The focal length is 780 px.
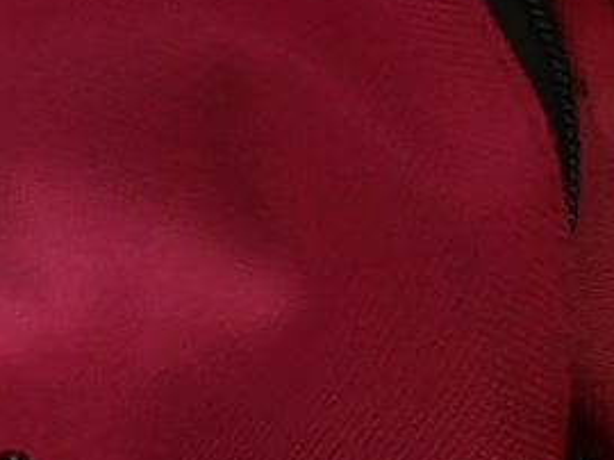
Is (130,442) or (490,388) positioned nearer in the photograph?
(490,388)

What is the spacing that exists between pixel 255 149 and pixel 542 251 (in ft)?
0.132

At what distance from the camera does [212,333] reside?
10.4cm

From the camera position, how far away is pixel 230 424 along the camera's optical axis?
0.344ft

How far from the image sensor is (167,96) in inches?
4.16

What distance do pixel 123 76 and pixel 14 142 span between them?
0.063 ft

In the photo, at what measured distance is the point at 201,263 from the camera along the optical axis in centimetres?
10.3

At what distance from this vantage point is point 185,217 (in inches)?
4.08

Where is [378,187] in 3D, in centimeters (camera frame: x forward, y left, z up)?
(10.1, -0.9, 0.5)

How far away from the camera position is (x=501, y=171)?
0.100 meters

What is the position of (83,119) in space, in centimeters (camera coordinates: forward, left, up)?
(10.7, 3.2, 1.5)

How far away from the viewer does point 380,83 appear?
4.04 inches

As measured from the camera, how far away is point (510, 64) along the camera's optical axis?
4.01 inches

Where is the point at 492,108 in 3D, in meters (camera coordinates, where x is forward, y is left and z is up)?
(0.101, -0.025, 0.016)

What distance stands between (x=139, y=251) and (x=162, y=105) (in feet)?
0.067

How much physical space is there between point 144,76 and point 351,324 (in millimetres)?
45

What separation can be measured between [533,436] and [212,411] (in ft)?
0.141

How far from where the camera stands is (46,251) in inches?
4.26
